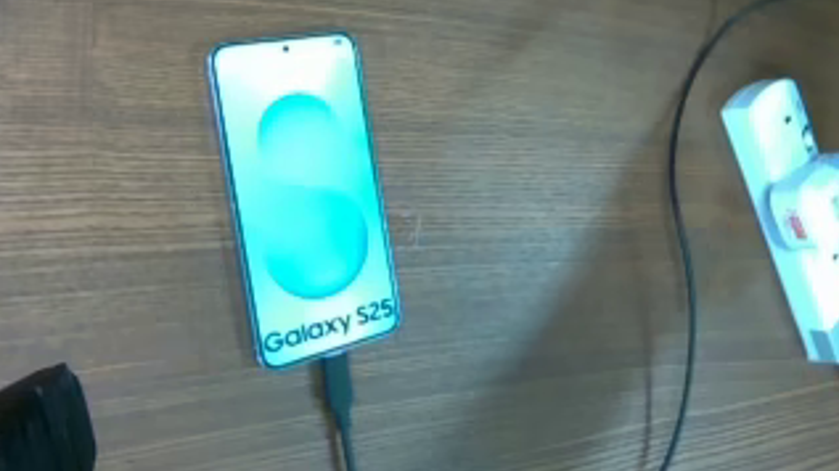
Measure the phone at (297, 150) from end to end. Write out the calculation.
Physical size ≈ 14.2 cm
Endpoints: (279, 40), (331, 350)
Size in pixels = sqrt((331 - 279)^2 + (350 - 40)^2) = 314 px
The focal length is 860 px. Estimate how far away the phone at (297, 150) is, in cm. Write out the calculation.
Distance = focal length * physical size / size in pixels = 860 * 14.2 / 314 = 38.9 cm
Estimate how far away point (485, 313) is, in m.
0.447
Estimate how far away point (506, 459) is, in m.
0.449
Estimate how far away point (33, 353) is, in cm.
32.5
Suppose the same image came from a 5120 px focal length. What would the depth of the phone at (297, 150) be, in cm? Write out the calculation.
Distance = focal length * physical size / size in pixels = 5120 * 14.2 / 314 = 231.5 cm
